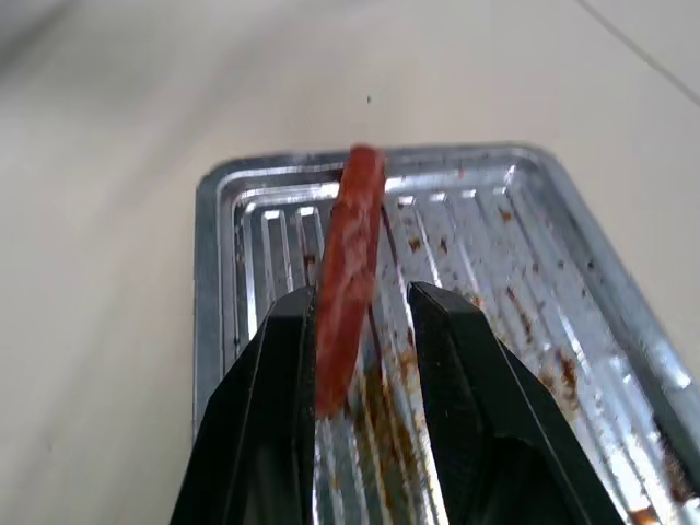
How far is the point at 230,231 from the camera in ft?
0.496

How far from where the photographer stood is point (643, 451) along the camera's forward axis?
0.398 feet

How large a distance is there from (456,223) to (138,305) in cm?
11.7

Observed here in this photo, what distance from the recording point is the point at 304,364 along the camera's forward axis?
67mm

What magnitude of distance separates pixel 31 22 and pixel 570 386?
0.304 m

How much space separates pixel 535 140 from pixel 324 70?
0.104 meters

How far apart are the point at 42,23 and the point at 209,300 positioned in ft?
0.672

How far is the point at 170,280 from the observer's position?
0.151m

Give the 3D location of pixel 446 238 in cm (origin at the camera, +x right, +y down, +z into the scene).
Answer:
(3.7, -0.8, 15.8)

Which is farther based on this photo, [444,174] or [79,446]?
[444,174]

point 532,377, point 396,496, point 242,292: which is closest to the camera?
point 532,377

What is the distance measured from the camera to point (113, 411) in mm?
131

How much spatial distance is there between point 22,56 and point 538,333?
26.9cm

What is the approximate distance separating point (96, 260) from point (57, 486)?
7.3 cm

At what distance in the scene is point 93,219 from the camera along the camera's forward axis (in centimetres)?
16.4

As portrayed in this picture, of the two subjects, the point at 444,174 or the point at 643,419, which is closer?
the point at 643,419

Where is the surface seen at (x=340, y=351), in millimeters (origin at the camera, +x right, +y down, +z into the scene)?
(-1, 25, 119)

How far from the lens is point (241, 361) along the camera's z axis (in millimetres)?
68

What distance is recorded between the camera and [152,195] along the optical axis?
0.556 ft

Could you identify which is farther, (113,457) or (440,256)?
(440,256)

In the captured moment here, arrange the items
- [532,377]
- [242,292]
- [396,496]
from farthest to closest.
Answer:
[242,292] > [396,496] > [532,377]

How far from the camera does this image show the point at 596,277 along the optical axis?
0.145 m

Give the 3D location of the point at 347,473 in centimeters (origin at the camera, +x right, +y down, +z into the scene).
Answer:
(0.1, 5.9, 12.0)
